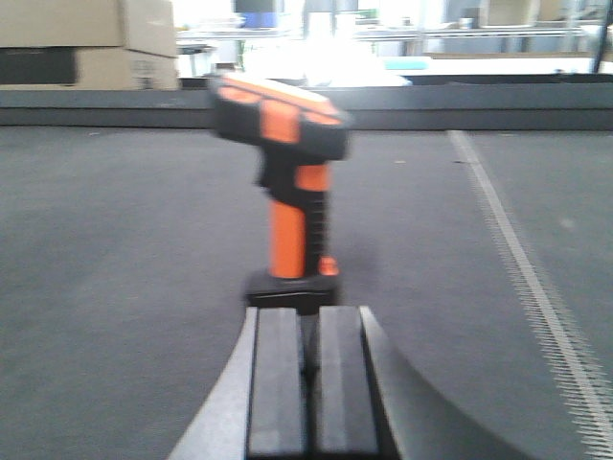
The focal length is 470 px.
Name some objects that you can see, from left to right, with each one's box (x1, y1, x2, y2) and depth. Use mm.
1. cardboard box: [0, 0, 176, 57]; 1080 mm
2. cardboard box: [0, 47, 178, 90]; 1012 mm
3. orange and black handheld scanner: [211, 74, 350, 313]; 317 mm

